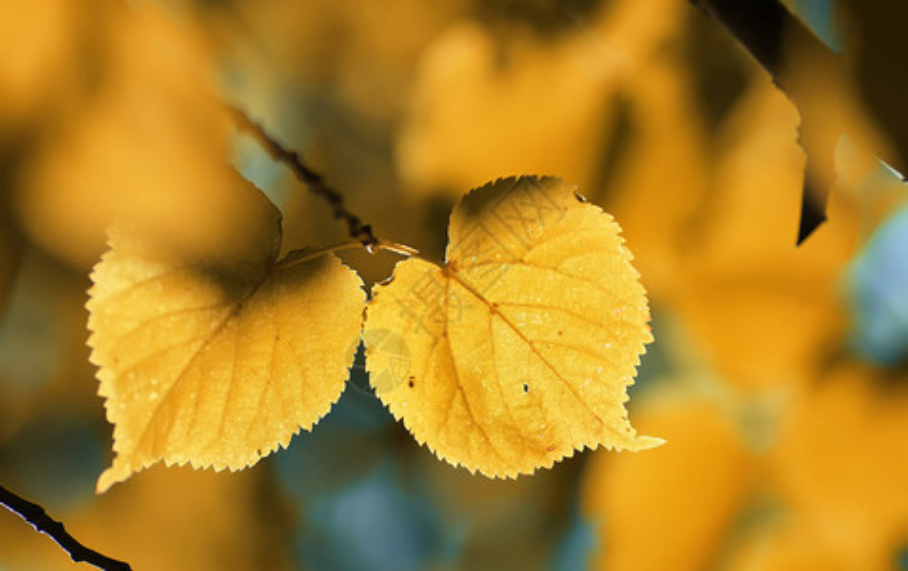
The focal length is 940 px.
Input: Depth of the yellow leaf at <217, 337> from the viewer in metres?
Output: Looks like 0.200 metres.
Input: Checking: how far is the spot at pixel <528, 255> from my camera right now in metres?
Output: Depth: 0.213 metres.
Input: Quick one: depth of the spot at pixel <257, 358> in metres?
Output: 0.203 metres.
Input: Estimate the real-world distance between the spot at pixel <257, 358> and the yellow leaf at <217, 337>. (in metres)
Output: I get 0.010 metres.
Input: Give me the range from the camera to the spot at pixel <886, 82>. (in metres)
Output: Its depth is about 0.183 metres.
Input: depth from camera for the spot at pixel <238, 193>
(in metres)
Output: It's about 0.201 metres away.
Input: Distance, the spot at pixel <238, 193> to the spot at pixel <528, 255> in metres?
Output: I'd say 0.065 metres.
